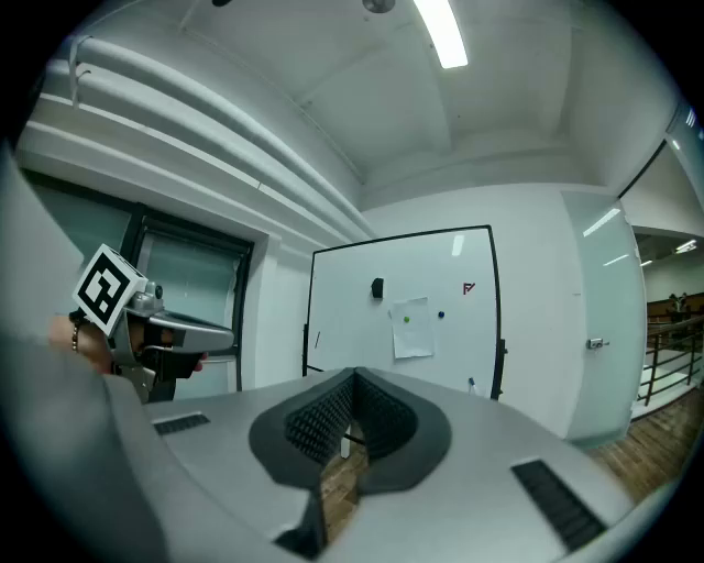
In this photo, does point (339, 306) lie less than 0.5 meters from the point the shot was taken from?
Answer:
No.
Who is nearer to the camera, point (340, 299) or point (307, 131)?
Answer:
point (340, 299)
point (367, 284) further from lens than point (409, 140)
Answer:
No.
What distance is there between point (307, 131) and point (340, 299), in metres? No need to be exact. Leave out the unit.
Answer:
1.86
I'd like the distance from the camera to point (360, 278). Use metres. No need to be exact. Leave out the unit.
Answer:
1.05
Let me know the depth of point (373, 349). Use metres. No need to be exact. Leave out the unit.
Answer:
0.92
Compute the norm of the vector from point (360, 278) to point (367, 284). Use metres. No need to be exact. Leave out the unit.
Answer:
0.07
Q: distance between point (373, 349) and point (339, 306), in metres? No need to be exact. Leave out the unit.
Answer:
0.35
